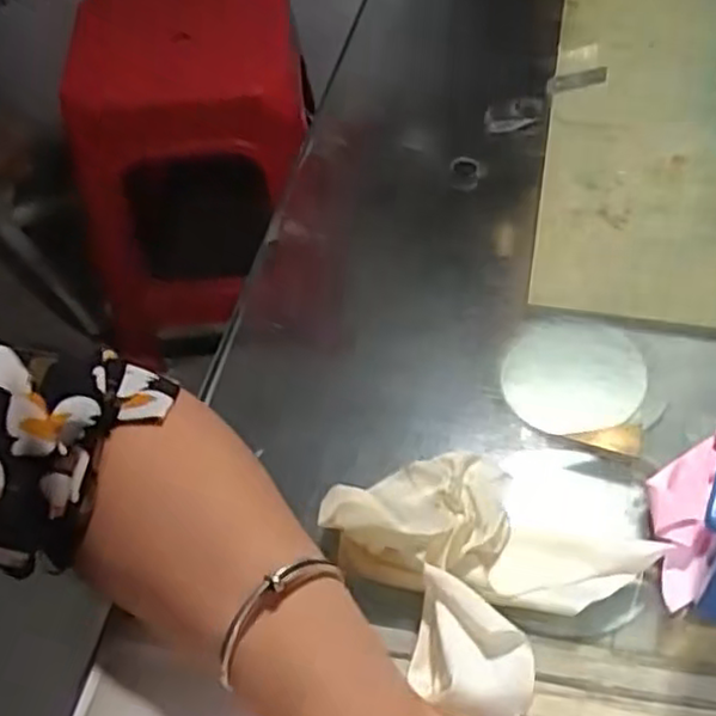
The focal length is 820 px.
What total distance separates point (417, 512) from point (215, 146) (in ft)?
3.244

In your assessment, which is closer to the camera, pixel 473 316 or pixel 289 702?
pixel 289 702

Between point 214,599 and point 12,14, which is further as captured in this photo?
point 12,14

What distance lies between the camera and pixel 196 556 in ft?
1.041

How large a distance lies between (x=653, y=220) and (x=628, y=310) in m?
0.076

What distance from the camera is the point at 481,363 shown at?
44.5 centimetres

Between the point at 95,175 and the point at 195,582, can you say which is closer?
the point at 195,582

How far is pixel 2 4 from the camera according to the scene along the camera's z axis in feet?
5.514

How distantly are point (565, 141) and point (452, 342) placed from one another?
0.593 ft

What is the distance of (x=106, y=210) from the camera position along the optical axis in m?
1.396

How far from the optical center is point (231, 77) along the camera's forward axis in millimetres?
1541

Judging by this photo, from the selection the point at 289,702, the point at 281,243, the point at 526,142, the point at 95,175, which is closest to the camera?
the point at 289,702

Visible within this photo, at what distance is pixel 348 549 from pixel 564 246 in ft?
0.793

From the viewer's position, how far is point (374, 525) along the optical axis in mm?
336

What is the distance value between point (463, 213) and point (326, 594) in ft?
0.942

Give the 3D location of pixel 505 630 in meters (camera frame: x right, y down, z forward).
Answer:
(0.058, 0.107, 0.314)

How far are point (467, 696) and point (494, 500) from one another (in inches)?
3.35

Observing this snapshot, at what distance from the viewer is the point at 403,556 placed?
14.09 inches

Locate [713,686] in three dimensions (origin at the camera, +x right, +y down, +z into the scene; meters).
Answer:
(0.145, 0.135, 0.321)

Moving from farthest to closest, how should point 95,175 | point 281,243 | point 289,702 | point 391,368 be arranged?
point 95,175
point 281,243
point 391,368
point 289,702

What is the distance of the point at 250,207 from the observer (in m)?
1.281

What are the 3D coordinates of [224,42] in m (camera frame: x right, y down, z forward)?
(-0.239, -0.569, 1.538)

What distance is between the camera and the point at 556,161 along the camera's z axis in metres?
0.525
